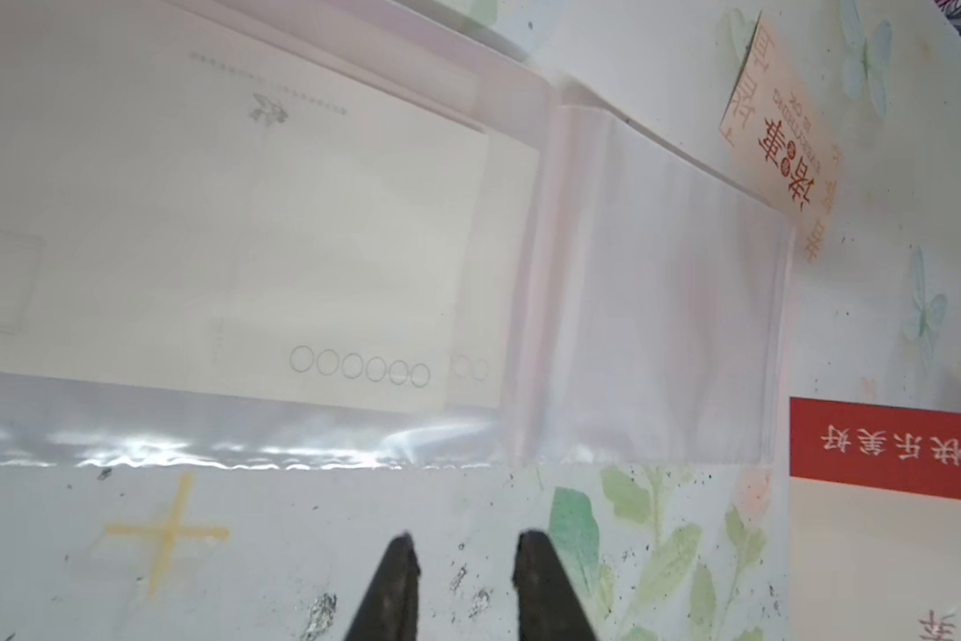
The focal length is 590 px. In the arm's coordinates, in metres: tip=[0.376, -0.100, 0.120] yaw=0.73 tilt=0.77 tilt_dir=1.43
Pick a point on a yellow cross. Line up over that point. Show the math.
Yellow cross: pixel (173, 527)
Where the gripper would land: (274, 416)
Gap right in the picture ~ -0.027 m
Gap up in the picture ~ -0.027 m
Picture right, in the arm's axes = (cos(yaw), sin(yaw)) = (cos(0.73), sin(0.73)) = (0.745, 0.667)
Picture up, in the arm's axes = (-sin(yaw), cos(yaw)) = (-0.667, 0.745)
Move = gap right * picture right + gap up * picture up = -0.027 * (0.745, 0.667) + (-0.027) * (-0.667, 0.745) = (-0.002, -0.038) m
Target = tip + move = (0.376, -0.100) + (-0.002, -0.038) = (0.374, -0.138) m
Distance to move = sqrt((-0.002)**2 + (-0.038)**2) = 0.038 m
Lined up before moving (within 0.02 m)? 0.038 >= 0.02, so no
